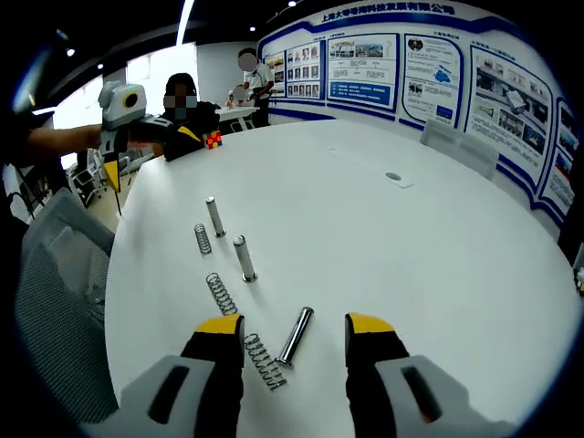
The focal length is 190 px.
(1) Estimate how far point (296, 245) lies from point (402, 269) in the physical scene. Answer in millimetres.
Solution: 136 mm
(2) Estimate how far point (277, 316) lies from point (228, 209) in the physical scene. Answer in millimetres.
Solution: 199 mm
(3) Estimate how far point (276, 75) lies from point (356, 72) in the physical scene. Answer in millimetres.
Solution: 2163 mm
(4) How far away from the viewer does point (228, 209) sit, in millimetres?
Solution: 302 mm
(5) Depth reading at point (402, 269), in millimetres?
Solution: 202 mm
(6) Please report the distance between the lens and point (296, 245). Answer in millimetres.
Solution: 237 mm
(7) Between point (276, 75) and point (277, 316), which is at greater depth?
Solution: point (276, 75)
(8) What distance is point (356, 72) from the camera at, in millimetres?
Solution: 1807 mm
